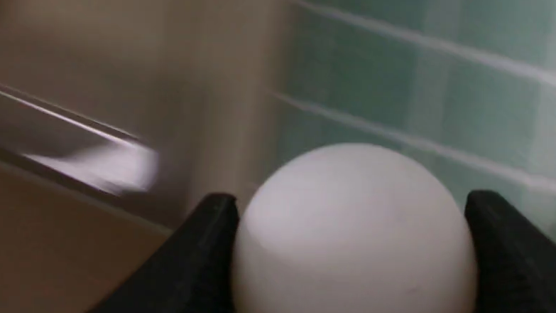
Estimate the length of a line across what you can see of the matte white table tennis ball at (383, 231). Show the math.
Actual size: about 3.8 cm
Edge pixels: (238, 231), (469, 231)
Apparent size = 469 - 238 = 231 px
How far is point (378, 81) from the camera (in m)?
0.241
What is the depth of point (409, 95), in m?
0.240
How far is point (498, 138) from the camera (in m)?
0.239
